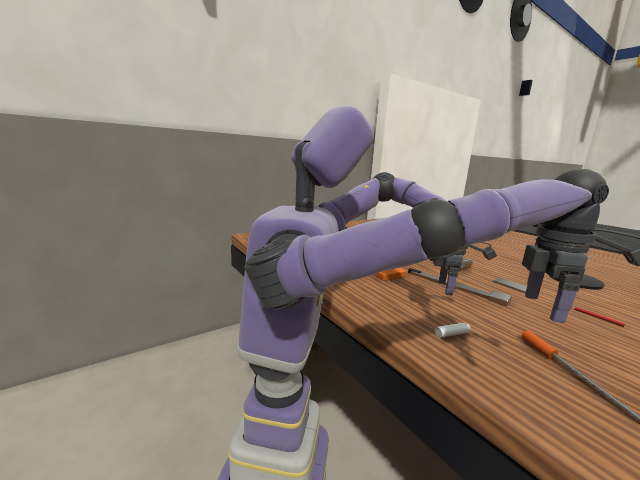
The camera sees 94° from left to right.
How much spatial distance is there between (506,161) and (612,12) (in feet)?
12.165

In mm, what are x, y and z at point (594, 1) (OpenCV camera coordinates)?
(4177, -3629, 4545)

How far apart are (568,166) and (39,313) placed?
7545mm

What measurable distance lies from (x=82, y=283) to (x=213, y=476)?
1.242 metres

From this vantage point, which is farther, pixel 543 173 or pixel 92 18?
pixel 543 173

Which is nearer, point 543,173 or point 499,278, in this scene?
point 499,278

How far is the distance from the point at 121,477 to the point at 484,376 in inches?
57.04

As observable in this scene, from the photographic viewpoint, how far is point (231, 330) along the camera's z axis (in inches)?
88.06

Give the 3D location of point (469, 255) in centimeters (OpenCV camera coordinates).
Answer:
(75.7, 7.8, 151.2)

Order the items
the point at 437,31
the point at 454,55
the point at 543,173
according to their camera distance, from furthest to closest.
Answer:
the point at 543,173, the point at 454,55, the point at 437,31

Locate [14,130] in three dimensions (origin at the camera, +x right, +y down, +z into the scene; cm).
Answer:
(-141.3, -50.6, 138.1)

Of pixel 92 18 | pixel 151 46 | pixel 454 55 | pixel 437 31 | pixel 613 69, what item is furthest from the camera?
pixel 613 69

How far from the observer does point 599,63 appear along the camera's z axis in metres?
5.273

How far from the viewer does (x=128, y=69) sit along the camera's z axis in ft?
5.198

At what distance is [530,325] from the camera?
34.48 inches

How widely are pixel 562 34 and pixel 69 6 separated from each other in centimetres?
570.2

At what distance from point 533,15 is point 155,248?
4961 mm

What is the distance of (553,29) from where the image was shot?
4.047 metres

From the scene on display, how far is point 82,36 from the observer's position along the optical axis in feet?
4.768

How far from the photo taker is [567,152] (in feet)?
17.926

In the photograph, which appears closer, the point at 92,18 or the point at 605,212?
the point at 92,18

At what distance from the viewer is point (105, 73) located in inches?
60.46

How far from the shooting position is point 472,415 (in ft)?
1.944
